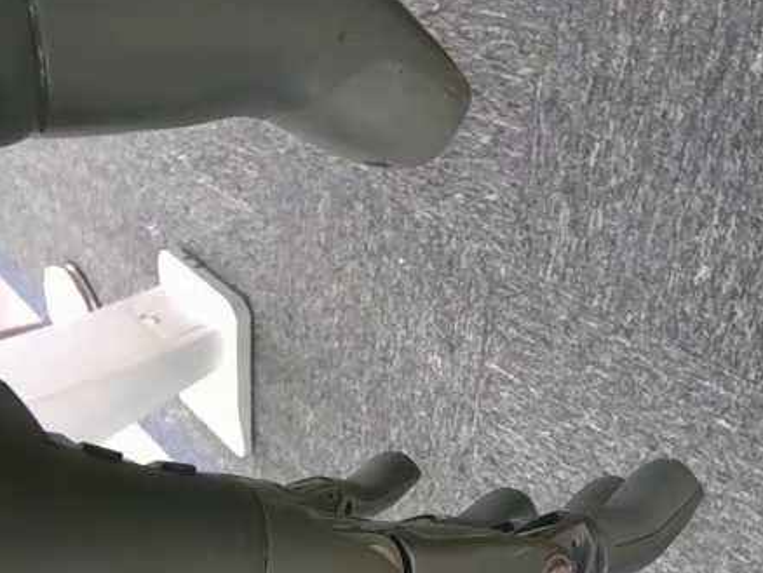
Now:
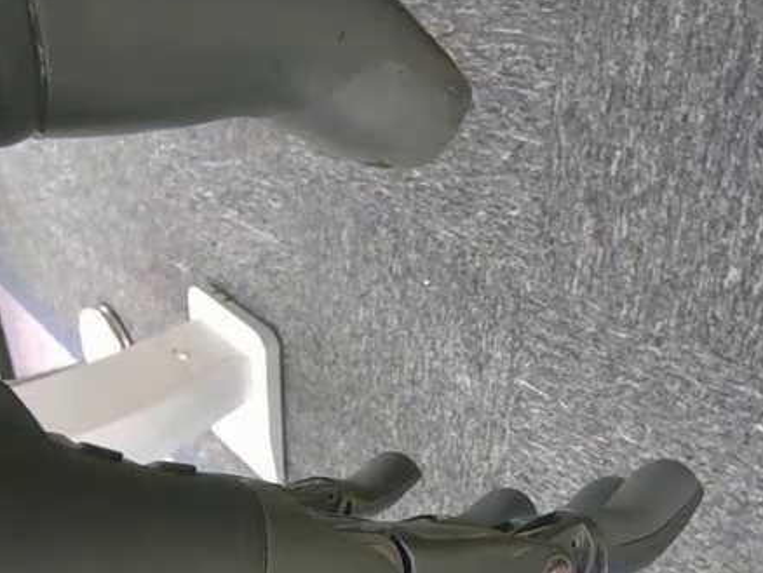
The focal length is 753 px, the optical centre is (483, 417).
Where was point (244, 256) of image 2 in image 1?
[217, 223]
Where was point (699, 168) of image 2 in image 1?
[675, 165]
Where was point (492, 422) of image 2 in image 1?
[461, 403]
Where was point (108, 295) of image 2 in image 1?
[75, 253]
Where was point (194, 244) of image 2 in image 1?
[166, 207]
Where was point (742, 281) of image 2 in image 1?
[712, 279]
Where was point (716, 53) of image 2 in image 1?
[698, 52]
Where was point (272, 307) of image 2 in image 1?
[244, 276]
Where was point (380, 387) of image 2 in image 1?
[351, 363]
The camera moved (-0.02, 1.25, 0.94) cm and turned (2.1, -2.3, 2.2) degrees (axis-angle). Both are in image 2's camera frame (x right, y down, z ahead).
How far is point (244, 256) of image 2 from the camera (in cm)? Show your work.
Same point in image 1: (217, 223)
Lens distortion: small
With the camera's turn undone = (217, 223) rotated by (-2.1, 2.3, -2.2) degrees = (246, 264)
Disparity in y = 264 - 256 = 8 px, too small to triangulate
Estimated depth ≈ 133.2 cm
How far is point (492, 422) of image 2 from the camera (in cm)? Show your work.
Same point in image 1: (461, 403)
Lens distortion: small
With the camera's turn undone = (461, 403) rotated by (-2.1, 2.3, -2.2) degrees = (491, 431)
Disparity in y = 431 - 422 = 9 px, too small to triangulate
Estimated depth ≈ 97.7 cm
